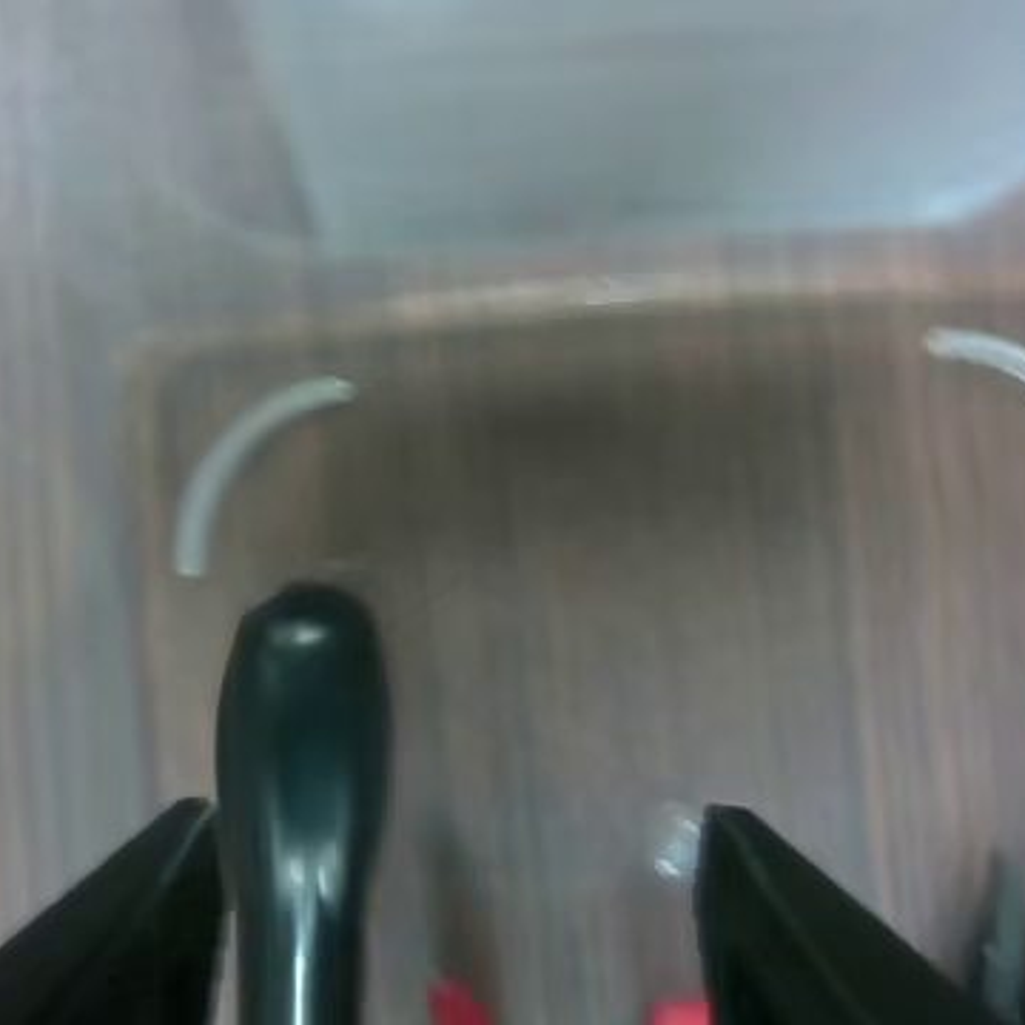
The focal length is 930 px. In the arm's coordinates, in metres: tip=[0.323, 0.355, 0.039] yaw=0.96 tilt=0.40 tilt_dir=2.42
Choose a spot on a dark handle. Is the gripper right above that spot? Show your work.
Dark handle: at (306, 698)
Going straight down, the gripper lands at: (449, 721)
Error right in the image: about -0.020 m
Error up in the image: about 0.008 m
Image right, in the arm's axes = (cos(yaw), sin(yaw)) = (cos(0.96), sin(0.96)) = (0.574, 0.819)
Image up, in the arm's axes = (-sin(yaw), cos(yaw)) = (-0.819, 0.574)
Move = error right * image right + error up * image up = -0.020 * (0.574, 0.819) + 0.008 * (-0.819, 0.574) = (-0.018, -0.012) m
New position = tip + move = (0.323, 0.355) + (-0.018, -0.012) = (0.305, 0.343) m
Distance to move = sqrt((-0.018)^2 + (-0.012)^2) = 0.022 m
Lined up (within 0.02 m)? 0.022 >= 0.02, so no
